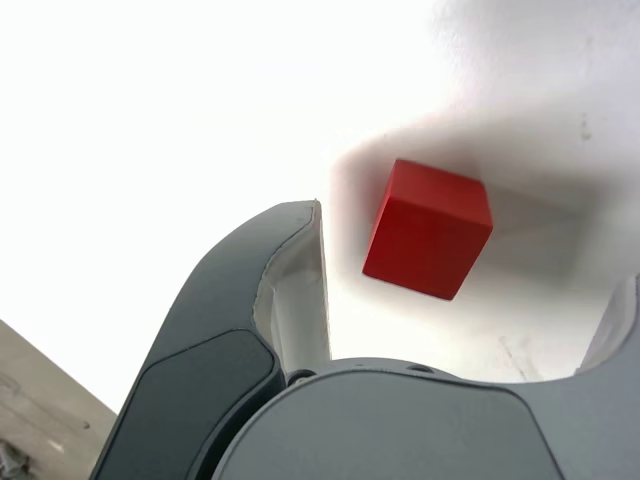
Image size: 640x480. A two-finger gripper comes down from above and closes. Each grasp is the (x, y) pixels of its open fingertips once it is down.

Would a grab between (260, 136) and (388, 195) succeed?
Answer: No

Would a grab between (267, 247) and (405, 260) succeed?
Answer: No

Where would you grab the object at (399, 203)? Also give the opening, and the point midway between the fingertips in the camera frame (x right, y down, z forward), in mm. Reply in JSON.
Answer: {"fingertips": [[357, 195], [492, 237]], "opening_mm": 64, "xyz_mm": [49, -11, 178]}

